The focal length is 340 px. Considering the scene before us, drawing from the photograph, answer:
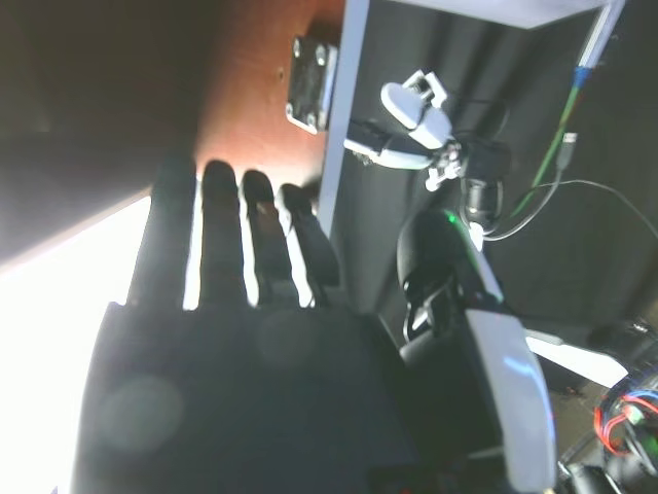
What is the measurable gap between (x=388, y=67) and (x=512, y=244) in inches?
24.44

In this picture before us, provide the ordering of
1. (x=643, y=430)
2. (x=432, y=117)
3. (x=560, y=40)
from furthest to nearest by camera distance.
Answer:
(x=560, y=40) > (x=432, y=117) > (x=643, y=430)

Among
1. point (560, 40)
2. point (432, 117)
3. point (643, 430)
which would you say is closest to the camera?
point (643, 430)

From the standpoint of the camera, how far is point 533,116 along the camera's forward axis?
2.742ft

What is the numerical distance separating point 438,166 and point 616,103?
65.3cm

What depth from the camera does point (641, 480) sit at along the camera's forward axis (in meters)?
0.31

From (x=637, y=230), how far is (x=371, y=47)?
2.956ft

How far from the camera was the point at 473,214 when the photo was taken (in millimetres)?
565

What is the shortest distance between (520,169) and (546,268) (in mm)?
351

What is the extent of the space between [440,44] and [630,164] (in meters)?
0.58

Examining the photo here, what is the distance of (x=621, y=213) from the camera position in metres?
0.94

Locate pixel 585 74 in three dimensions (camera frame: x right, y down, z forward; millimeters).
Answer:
(302, -243, 409)

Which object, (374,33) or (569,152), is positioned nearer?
(569,152)

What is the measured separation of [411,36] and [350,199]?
1.412ft

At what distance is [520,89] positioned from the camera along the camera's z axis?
2.662ft

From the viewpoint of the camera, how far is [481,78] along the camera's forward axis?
815 mm

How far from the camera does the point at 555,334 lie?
530 millimetres

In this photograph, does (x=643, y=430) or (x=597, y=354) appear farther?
(x=597, y=354)

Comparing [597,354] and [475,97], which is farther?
[475,97]

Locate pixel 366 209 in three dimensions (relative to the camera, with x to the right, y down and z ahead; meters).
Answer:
(0.081, -0.187, 1.030)

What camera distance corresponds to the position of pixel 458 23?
77.1 centimetres

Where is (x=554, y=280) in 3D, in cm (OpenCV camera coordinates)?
(68.7, 2.7, 108.5)

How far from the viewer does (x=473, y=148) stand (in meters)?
0.49
